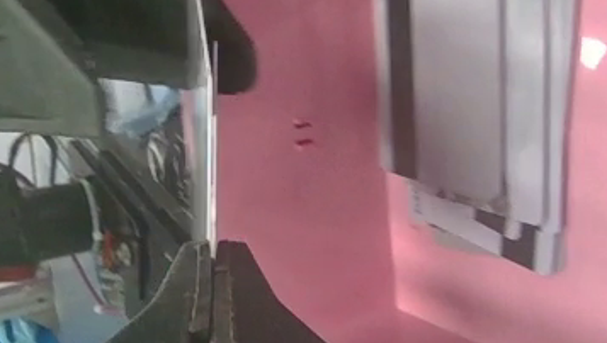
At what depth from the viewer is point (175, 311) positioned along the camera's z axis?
101mm

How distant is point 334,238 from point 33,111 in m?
0.12

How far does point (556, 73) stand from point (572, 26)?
1.2 centimetres

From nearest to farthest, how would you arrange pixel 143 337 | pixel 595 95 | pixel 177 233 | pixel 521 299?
pixel 143 337 < pixel 595 95 < pixel 521 299 < pixel 177 233

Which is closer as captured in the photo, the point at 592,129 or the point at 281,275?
the point at 592,129

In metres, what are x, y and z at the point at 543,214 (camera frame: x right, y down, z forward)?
(0.062, 0.011, 0.202)

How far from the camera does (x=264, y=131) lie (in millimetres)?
242

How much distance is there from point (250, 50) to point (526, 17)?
7.1cm

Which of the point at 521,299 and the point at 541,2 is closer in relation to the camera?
the point at 541,2

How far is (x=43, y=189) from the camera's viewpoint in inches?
23.24

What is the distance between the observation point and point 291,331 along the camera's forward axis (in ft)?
0.31

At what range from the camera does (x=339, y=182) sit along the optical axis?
258 mm

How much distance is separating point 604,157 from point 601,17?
3.4 centimetres

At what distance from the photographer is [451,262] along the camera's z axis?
245 millimetres

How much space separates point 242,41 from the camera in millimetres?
186

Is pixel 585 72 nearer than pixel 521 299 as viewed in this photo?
Yes

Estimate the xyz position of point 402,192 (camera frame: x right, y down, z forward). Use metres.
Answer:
(0.033, 0.007, 0.260)

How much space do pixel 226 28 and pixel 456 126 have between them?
0.250 feet

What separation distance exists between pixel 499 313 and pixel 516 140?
5.7cm

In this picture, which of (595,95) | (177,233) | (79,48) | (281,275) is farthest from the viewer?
(177,233)

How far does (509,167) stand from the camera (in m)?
0.21

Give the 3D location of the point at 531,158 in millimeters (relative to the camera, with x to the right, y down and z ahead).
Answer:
(59, -3, 202)

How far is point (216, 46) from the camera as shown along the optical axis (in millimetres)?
183
